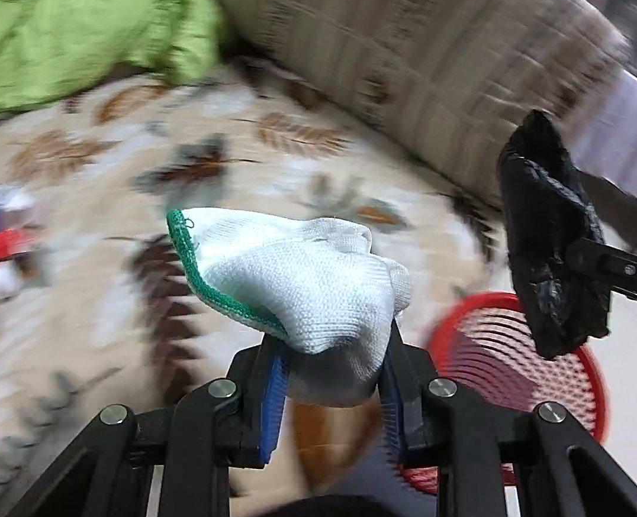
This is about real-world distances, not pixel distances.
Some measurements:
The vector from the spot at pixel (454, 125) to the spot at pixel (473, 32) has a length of 13.1 centimeters.
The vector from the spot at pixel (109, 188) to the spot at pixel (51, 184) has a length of 8.1 centimeters.
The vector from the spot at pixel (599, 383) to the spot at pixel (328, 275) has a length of 36.8 centimeters.
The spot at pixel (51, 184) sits 33.6 centimeters from the camera.
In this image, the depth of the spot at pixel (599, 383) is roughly 28.2 centimeters.
